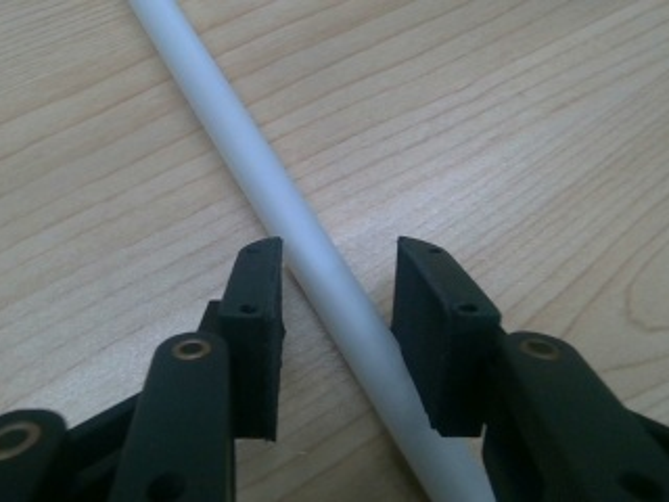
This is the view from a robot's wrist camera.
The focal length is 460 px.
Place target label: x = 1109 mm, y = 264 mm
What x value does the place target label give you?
The label gives an x value of 1109 mm.
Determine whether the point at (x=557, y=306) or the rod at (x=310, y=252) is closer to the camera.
rod at (x=310, y=252)
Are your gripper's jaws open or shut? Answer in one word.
Open
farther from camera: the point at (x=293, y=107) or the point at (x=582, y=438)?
point at (x=293, y=107)
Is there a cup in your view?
No, there isn't.
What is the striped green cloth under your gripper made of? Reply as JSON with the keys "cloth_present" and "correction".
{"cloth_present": false, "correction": "The surface under the gripper is bare with a light wood grain, not a striped green cloth."}
